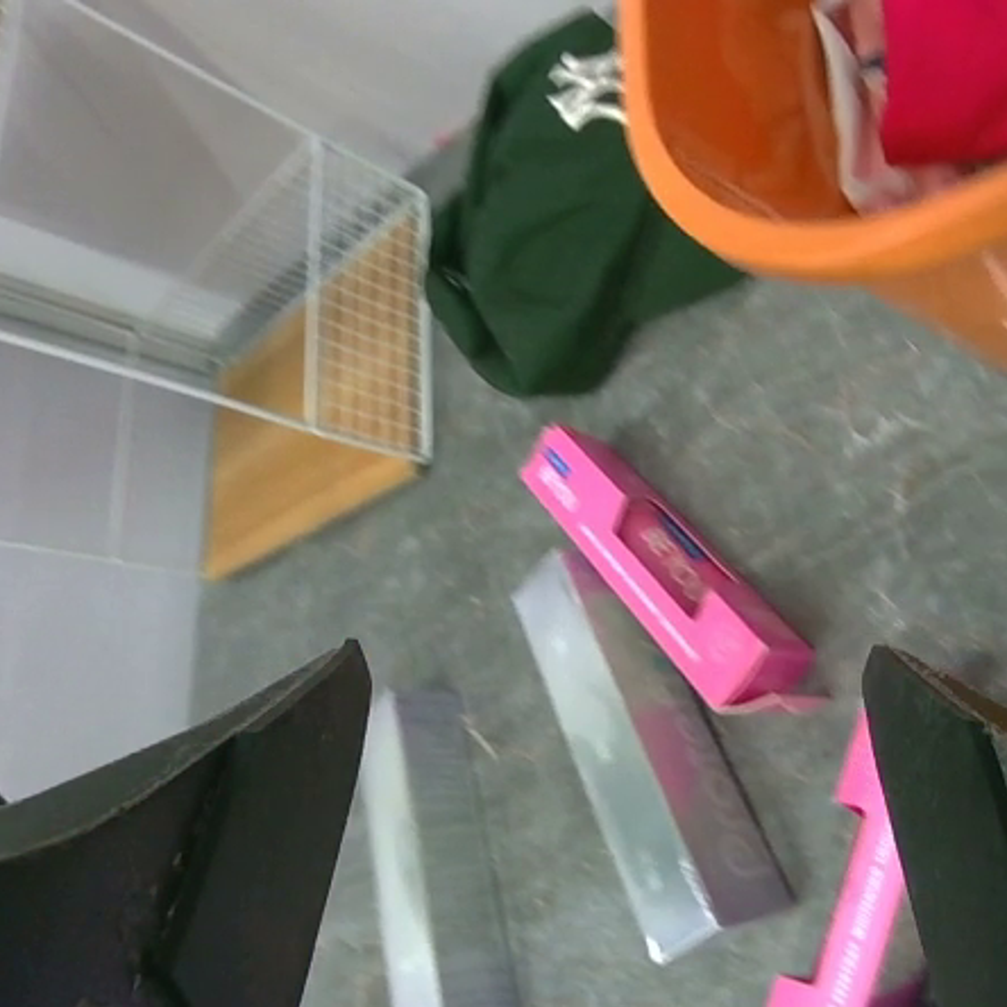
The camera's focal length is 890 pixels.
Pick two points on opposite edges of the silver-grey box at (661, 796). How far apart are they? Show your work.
Real size ≈ 16.7 cm
Opposite edges: (551, 556), (723, 929)
Apparent size = √((723 - 551)² + (929 - 556)²) = 411 px
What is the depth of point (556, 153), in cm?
39.2
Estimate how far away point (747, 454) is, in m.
0.385
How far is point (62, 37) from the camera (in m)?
0.514
